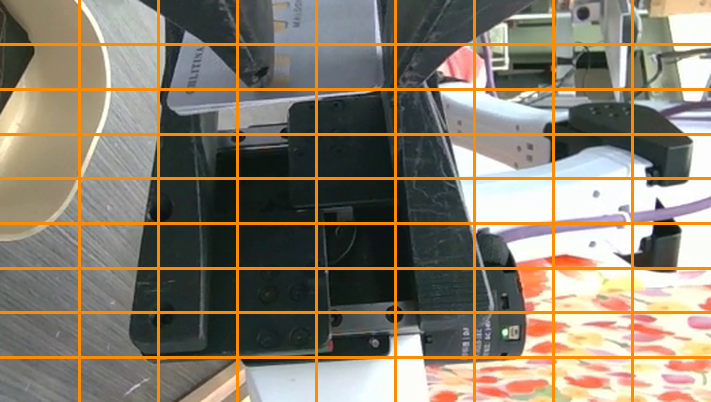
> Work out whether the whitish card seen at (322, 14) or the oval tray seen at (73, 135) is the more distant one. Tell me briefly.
The oval tray is further away.
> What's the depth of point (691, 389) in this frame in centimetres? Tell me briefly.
It's about 53.2 cm away.
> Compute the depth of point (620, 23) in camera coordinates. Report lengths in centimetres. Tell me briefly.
Roughly 93.8 cm from the viewpoint.
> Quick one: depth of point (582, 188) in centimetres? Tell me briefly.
Around 37.2 cm.
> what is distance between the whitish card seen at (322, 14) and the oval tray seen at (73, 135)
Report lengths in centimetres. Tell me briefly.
Around 14.6 cm, point to point.
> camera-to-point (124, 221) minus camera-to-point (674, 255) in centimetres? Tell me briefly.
Close to -7.4 cm.
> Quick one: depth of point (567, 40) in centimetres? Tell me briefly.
It's 112.1 cm away.
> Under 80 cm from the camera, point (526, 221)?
Yes.
